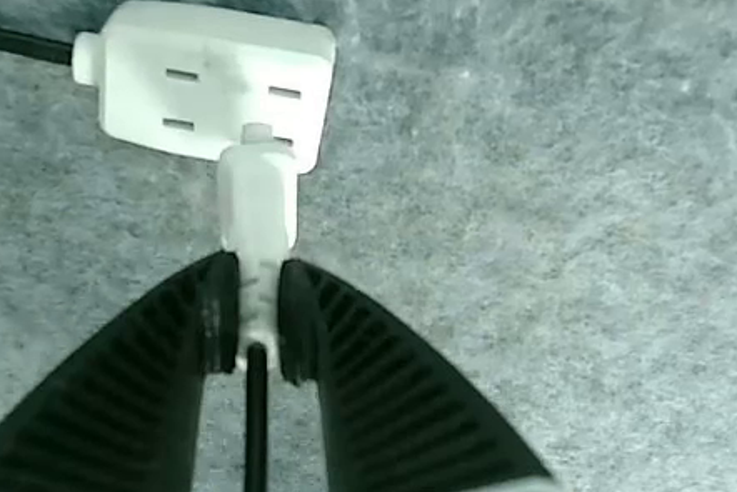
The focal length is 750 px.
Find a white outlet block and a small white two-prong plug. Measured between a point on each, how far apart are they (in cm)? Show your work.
White outlet block: pixel (212, 80), depth ≈ 15.9 cm
Small white two-prong plug: pixel (257, 205), depth ≈ 13.3 cm
Difference across the image ≈ 2.7 cm
Depth difference = 15.9 − 13.3 = 2.6 cm
Distance = √(difference across the image² + depth difference²) = √(2.7² + 2.6²) = 3.7 cm
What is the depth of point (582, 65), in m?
0.173
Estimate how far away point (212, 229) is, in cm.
19.5
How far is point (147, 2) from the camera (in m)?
0.165
